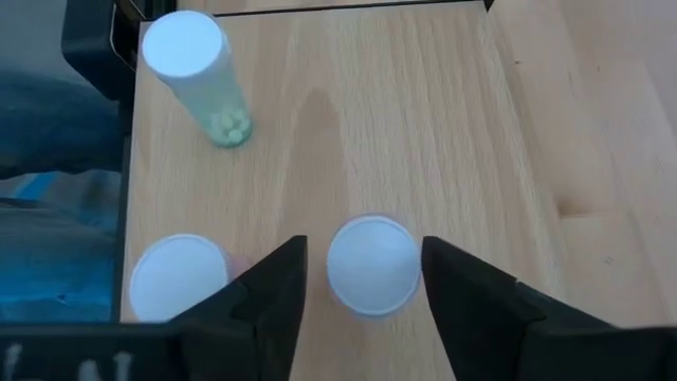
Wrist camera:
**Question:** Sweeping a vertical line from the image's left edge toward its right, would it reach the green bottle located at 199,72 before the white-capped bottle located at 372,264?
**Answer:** Yes.

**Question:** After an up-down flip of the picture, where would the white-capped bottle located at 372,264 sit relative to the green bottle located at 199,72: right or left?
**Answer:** Right.

